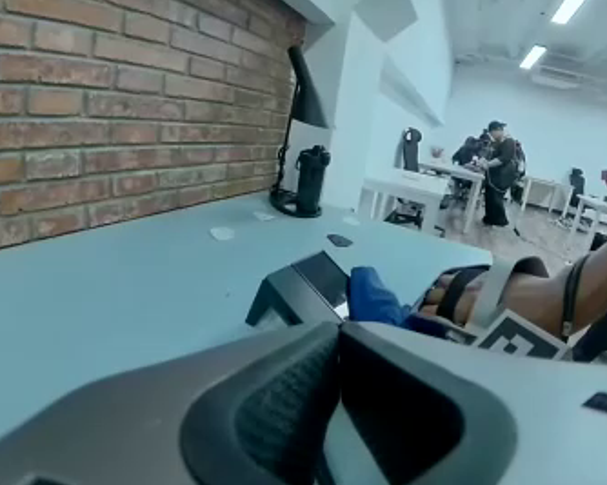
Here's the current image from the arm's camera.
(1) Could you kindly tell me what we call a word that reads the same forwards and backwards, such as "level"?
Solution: A palindrome
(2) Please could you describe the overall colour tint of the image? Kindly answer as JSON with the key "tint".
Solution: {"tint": "cool, bluish-green"}
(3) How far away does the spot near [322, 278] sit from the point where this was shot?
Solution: ~38.1 centimeters
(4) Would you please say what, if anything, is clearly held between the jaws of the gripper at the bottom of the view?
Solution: Nothing clearly visible
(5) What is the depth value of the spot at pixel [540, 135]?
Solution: ~423.2 centimeters
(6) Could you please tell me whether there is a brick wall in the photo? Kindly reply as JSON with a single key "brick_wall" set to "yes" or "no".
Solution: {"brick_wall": "yes"}
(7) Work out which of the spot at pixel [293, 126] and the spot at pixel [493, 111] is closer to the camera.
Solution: the spot at pixel [293, 126]
